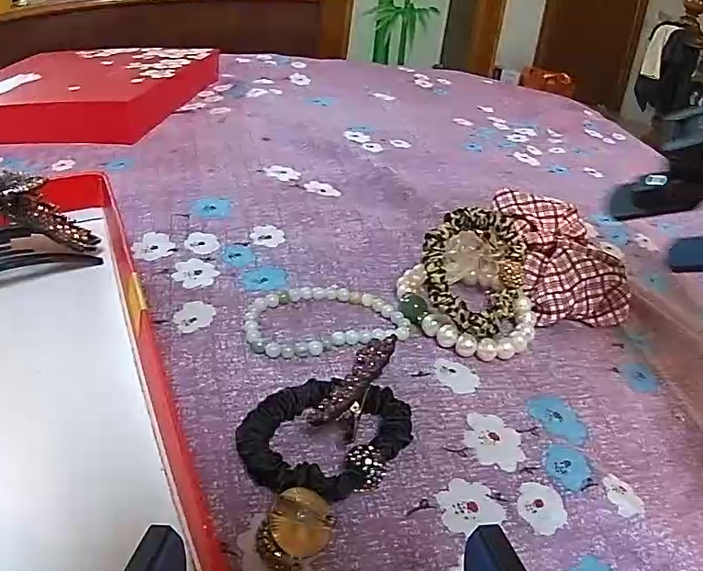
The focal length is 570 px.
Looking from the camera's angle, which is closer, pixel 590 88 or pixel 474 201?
pixel 474 201

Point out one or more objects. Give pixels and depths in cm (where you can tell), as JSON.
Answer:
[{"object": "pearl bracelet", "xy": [309, 323]}, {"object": "leopard-print scrunchie", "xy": [470, 277], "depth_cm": 27.8}, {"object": "black scrunchie", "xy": [323, 442], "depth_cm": 18.4}, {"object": "red checked scrunchie", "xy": [571, 263], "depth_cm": 26.4}, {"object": "red-rimmed tray", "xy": [130, 295], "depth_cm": 20.6}, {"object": "bench", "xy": [424, 144], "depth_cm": 47.0}]

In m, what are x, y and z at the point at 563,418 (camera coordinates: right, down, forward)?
(0.085, 0.050, 0.209)

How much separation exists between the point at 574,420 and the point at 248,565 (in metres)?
0.139

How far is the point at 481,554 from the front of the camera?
9.7 cm

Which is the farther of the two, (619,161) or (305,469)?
(619,161)

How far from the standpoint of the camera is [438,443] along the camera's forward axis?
19.0 cm

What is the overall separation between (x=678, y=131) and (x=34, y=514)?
253 mm

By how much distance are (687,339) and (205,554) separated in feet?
0.900

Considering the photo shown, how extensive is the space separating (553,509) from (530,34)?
468.4 cm

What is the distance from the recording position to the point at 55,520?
5.39 inches

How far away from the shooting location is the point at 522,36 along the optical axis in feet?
13.451

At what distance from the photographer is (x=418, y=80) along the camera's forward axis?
692 mm

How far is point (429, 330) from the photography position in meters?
0.239

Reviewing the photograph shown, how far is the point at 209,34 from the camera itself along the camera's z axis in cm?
78.5

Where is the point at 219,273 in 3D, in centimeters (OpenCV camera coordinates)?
(-6.2, -0.7, 26.5)

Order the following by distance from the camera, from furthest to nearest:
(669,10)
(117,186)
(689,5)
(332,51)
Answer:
(669,10) > (689,5) > (332,51) > (117,186)

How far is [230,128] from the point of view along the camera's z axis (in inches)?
17.76
